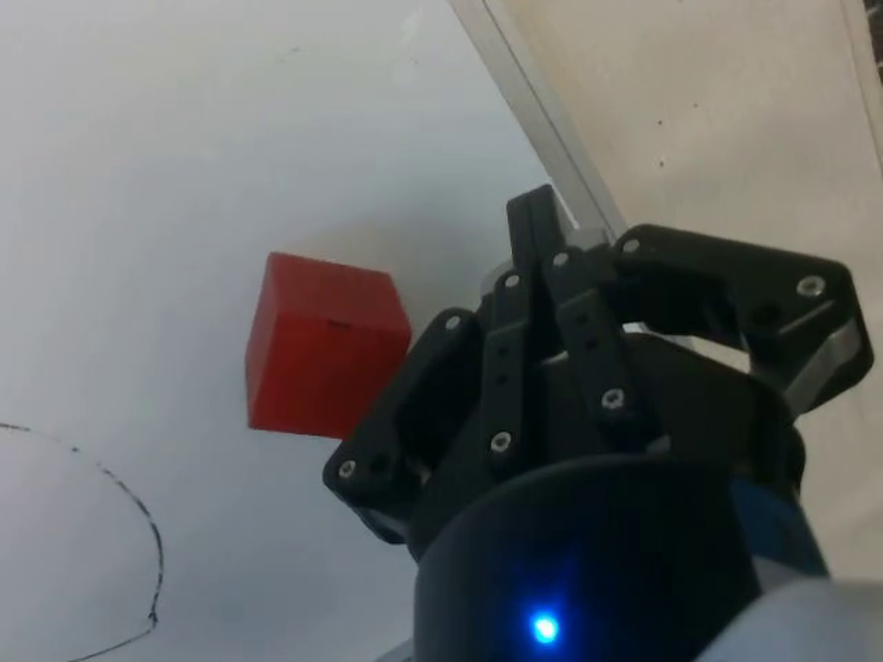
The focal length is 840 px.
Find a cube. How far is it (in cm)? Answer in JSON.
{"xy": [329, 341], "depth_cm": 28.9}
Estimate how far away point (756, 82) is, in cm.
34.6
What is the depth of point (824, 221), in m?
0.386
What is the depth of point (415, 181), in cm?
32.2
